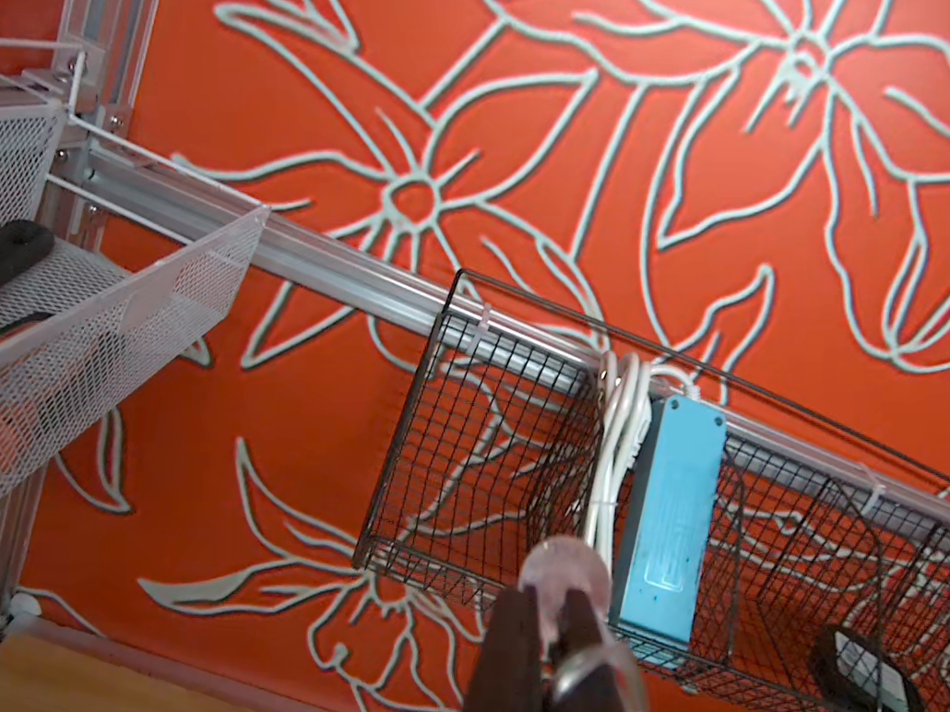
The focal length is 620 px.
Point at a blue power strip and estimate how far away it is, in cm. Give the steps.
Pixel: (661, 554)
Edges: (629, 511), (710, 527)
Size in pixels = √((710 − 629)² + (527 − 511)²) = 83 px
True size ≈ 5.7 cm
Depth = focal length × true size ÷ size in pixels = 620 × 5.7 ÷ 83 = 42.6 cm
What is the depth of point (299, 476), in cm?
50.8
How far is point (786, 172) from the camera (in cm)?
45.9
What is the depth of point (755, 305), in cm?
48.9
